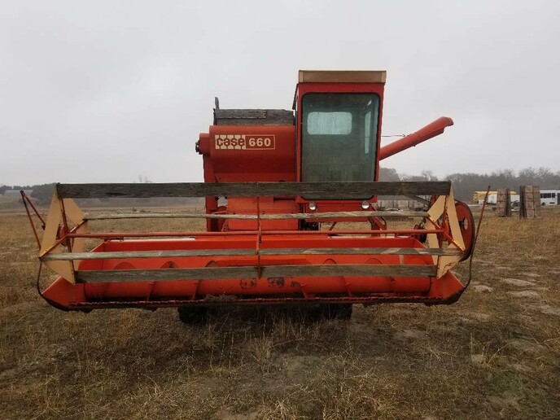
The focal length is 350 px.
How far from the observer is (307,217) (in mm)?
2861

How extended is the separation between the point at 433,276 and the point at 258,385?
5.61 feet

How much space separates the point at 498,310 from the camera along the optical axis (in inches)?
175

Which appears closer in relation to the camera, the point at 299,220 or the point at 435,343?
the point at 435,343

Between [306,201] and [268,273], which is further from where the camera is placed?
[306,201]

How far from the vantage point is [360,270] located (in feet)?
9.50

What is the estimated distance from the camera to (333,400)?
2441mm

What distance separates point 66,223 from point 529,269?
7.80 metres

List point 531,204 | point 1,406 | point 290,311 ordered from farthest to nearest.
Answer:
point 531,204
point 290,311
point 1,406

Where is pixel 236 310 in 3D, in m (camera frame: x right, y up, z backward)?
(-0.56, -1.30, -4.51)

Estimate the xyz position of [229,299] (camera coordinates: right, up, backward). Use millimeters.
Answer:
(-439, -789, -3066)

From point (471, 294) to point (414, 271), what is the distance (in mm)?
2883

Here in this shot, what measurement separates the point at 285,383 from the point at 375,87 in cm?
376

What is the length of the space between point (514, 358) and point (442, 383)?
36.9 inches

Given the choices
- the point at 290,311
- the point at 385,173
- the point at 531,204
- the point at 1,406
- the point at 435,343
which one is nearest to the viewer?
the point at 1,406

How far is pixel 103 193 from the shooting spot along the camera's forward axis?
270cm

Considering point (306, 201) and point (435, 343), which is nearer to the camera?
point (435, 343)

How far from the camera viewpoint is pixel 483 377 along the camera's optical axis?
2.79m

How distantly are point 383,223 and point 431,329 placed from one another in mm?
2158

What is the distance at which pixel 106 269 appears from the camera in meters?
3.54

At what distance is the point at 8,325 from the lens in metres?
4.14

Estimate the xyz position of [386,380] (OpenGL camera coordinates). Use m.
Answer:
(0.82, -1.32, -2.71)

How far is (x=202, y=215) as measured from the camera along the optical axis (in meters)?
2.86
